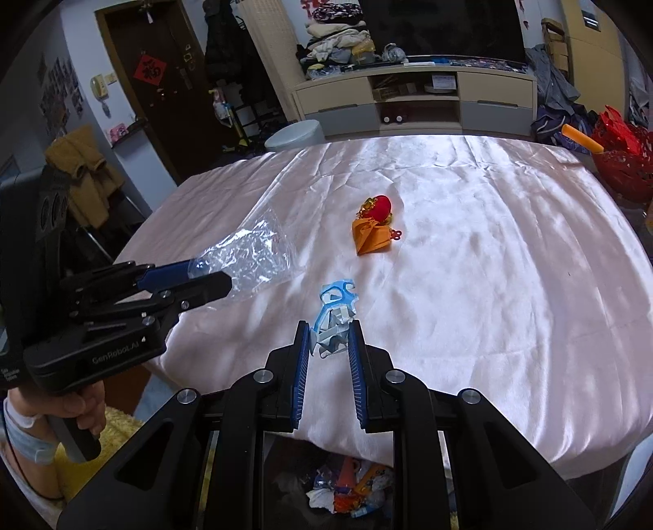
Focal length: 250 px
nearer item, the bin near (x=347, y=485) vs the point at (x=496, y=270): point at (x=496, y=270)
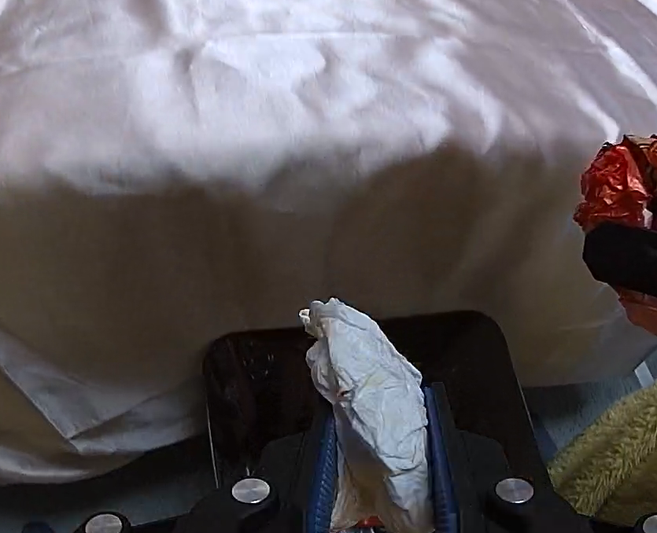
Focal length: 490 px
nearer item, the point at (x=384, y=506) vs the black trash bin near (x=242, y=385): point at (x=384, y=506)
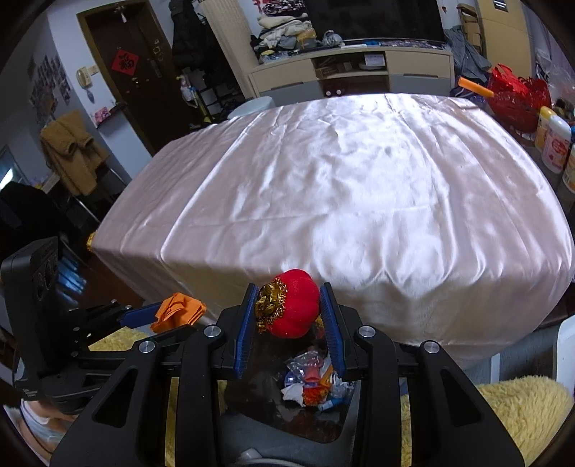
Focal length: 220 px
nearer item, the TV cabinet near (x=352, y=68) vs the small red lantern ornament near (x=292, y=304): small red lantern ornament
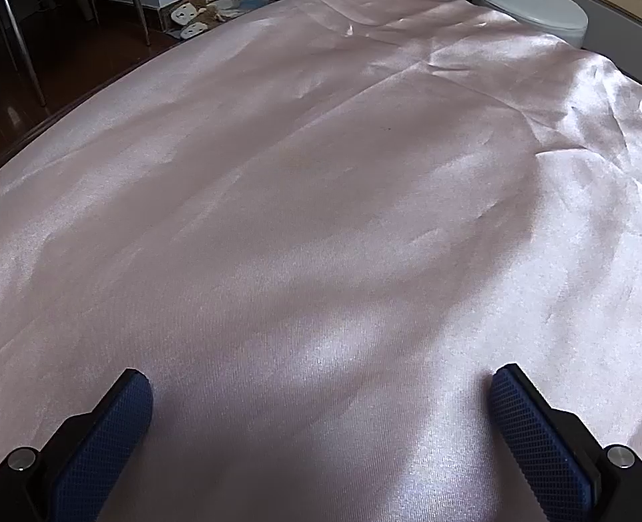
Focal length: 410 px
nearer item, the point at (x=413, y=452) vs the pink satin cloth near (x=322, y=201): point at (x=413, y=452)
